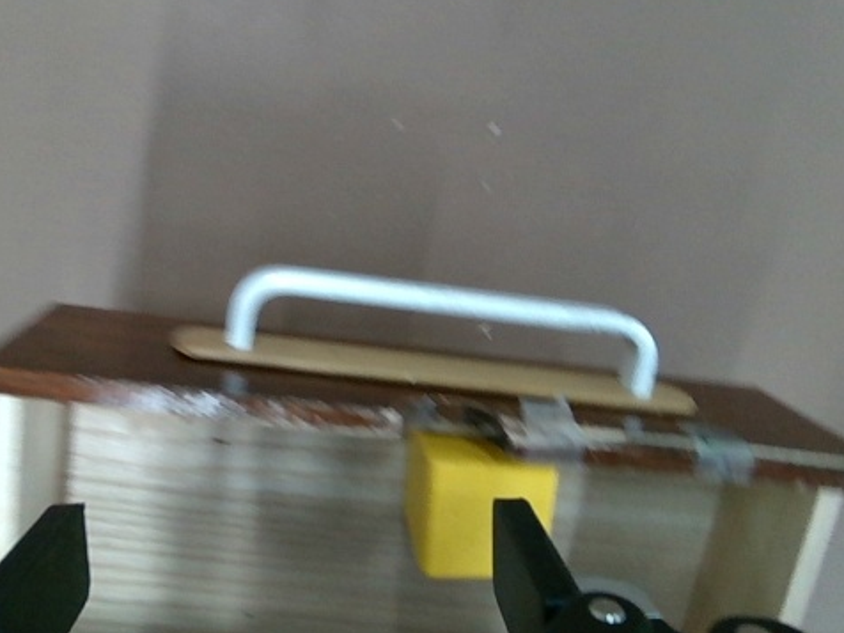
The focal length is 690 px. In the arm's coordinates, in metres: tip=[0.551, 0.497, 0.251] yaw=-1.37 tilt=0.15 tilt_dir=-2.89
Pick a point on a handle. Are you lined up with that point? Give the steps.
Handle: pixel (272, 282)
Going straight down, the gripper lands at: (302, 374)
Error right in the picture ≈ -0.011 m
Error up in the picture ≈ 0.028 m
Picture right, in the arm's axes = (cos(yaw), sin(yaw)) = (cos(-1.37), sin(-1.37)) = (0.199, -0.980)
Picture up, in the arm's axes = (-sin(yaw), cos(yaw)) = (0.980, 0.199)
Move = error right * picture right + error up * picture up = -0.011 * (0.199, -0.980) + 0.028 * (0.980, 0.199) = (0.025, 0.016) m
New position = tip + move = (0.551, 0.497) + (0.025, 0.016) = (0.576, 0.513) m
Distance to move = sqrt(0.025^2 + 0.016^2) = 0.030 m
Lined up (within 0.02 m)? 0.030 >= 0.02, so no
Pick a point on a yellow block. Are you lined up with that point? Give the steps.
Yellow block: pixel (458, 474)
Going straight down, the gripper lands at: (302, 374)
Error right in the picture ≈ 0.054 m
Error up in the picture ≈ -0.035 m
Picture right, in the arm's axes = (cos(yaw), sin(yaw)) = (cos(-1.37), sin(-1.37)) = (0.199, -0.980)
Picture up, in the arm's axes = (-sin(yaw), cos(yaw)) = (0.980, 0.199)
Move = error right * picture right + error up * picture up = 0.054 * (0.199, -0.980) + (-0.035) * (0.980, 0.199) = (-0.024, -0.060) m
New position = tip + move = (0.551, 0.497) + (-0.024, -0.060) = (0.527, 0.437) m
Distance to move = sqrt((-0.024)^2 + (-0.060)^2) = 0.065 m
Lined up (within 0.02 m)? 0.065 >= 0.02, so no
